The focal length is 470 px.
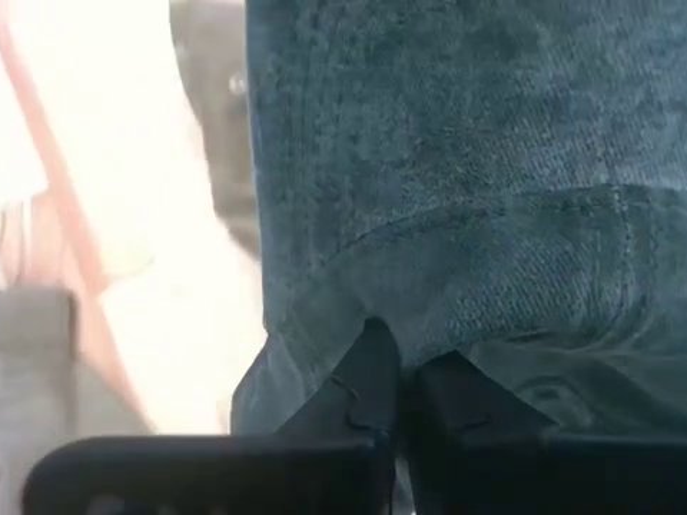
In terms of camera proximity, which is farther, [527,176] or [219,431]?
[219,431]

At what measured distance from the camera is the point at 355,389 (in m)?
0.070

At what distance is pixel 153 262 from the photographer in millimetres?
290

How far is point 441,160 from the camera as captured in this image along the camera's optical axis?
0.097 meters

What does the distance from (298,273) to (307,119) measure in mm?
37

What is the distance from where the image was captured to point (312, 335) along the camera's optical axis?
0.372 ft

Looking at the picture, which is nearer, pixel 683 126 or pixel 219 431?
pixel 683 126

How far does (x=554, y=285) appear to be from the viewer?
0.283 ft

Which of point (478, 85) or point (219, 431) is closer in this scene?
point (478, 85)

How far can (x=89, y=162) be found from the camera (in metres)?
0.301

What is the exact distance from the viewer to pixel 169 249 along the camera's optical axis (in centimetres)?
29.1

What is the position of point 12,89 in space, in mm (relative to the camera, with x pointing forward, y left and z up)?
(311, 221, 112)

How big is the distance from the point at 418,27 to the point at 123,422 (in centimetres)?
27.5

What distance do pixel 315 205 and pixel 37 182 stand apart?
0.274m

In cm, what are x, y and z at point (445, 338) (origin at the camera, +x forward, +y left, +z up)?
(8.6, -1.9, -1.5)

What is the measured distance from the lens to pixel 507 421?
0.201 ft

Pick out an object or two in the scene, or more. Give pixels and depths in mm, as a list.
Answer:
- dark hat [524,186]: 92 mm

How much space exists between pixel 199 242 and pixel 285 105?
0.200 meters
